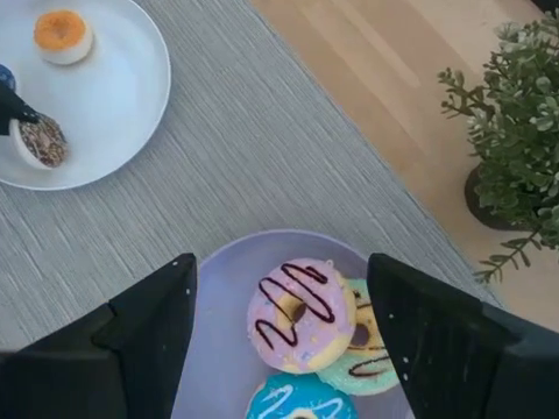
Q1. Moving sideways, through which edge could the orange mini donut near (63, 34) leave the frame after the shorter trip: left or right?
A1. left

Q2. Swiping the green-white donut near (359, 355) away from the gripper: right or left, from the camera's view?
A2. right

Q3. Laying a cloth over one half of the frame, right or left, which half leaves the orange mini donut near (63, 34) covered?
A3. left

